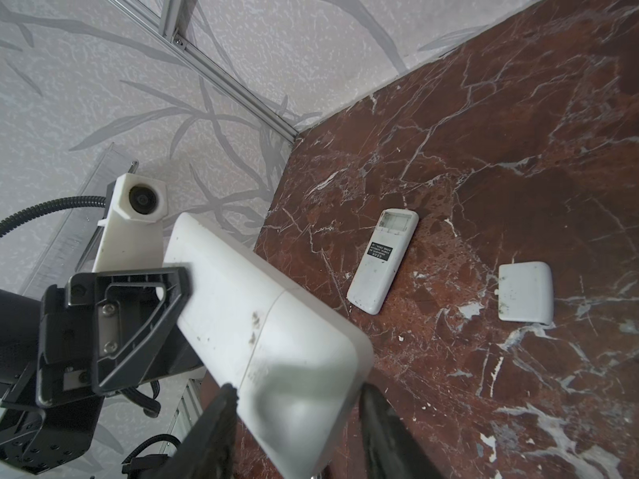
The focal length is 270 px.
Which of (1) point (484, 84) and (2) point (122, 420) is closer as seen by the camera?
(1) point (484, 84)

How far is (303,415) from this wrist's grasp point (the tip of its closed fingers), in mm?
8

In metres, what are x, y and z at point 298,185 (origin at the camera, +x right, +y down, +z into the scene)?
(-0.056, -0.124, 0.660)

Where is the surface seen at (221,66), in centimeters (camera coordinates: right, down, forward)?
(-26.2, -43.1, 69.8)

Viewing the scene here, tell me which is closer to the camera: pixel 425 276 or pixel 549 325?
pixel 549 325

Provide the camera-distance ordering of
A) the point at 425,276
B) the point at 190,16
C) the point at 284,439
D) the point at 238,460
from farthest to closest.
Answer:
the point at 190,16 > the point at 238,460 > the point at 425,276 > the point at 284,439

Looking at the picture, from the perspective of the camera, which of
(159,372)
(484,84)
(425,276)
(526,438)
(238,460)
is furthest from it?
(238,460)

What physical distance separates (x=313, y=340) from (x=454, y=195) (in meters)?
0.309

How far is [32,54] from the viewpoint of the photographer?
19.46 inches

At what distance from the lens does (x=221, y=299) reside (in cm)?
11.4

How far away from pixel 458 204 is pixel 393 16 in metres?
0.340

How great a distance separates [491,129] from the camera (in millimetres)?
338

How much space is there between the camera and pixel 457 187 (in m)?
0.340

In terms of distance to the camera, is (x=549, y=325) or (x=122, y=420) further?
(x=122, y=420)

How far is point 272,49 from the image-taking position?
0.604 metres

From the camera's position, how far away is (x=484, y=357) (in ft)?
0.828

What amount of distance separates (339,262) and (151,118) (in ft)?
1.879

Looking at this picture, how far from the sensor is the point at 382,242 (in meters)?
0.369

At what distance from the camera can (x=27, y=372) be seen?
6.78 inches

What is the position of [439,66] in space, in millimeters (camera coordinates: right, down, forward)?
(187, -256, 448)

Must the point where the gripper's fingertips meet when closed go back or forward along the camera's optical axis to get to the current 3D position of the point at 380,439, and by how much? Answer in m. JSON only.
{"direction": "back", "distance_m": 0.021}

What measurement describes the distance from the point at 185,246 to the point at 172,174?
627 mm

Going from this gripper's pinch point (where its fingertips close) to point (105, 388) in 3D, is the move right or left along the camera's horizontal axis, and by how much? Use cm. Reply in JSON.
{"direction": "left", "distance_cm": 10.7}

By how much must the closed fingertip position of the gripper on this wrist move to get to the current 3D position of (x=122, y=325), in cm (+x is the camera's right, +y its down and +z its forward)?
(-10.8, -0.3, 5.7)

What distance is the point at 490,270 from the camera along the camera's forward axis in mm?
277

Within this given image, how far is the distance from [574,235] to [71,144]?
0.821 meters

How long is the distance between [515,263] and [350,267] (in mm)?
205
